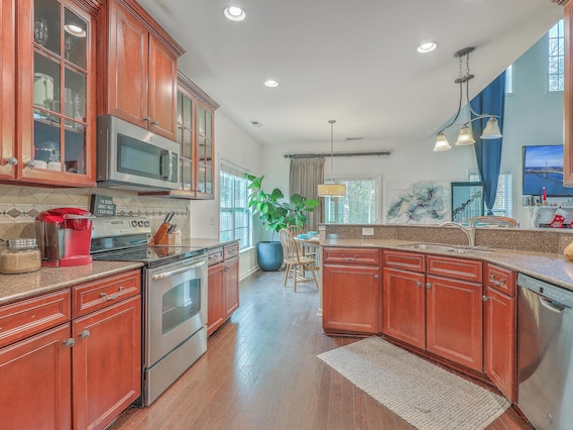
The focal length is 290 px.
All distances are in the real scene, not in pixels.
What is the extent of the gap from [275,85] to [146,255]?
2.41m

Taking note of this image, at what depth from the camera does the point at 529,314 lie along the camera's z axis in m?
1.63

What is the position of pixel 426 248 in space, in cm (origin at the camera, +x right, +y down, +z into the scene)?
(127, 31, 265)

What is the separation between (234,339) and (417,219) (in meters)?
4.71

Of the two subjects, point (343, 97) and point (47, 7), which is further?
point (343, 97)

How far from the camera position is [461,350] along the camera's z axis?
2.17 metres

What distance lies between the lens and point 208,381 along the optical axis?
7.05 feet

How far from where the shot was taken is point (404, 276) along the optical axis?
102 inches

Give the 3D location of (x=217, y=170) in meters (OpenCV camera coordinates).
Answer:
(-1.00, -0.65, 4.29)

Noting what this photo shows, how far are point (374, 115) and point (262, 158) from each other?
2.93m

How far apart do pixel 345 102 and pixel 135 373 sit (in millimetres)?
3754

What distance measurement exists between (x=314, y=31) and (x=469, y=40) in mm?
1353

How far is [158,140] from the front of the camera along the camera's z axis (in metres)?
2.37

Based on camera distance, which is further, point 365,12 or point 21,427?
point 365,12

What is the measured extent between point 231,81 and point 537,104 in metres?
6.17

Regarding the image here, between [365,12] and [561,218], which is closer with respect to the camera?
[365,12]

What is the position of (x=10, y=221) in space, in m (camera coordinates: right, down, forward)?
(-1.57, 0.04, 1.72)

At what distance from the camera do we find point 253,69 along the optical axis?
3044 millimetres

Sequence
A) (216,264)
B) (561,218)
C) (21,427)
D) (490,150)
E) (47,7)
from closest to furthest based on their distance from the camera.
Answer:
1. (21,427)
2. (47,7)
3. (216,264)
4. (561,218)
5. (490,150)

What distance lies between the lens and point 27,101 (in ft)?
4.87

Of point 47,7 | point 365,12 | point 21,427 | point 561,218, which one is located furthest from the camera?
point 561,218

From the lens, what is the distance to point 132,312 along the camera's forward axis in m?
1.77

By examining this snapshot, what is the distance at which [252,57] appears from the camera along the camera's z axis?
2792mm
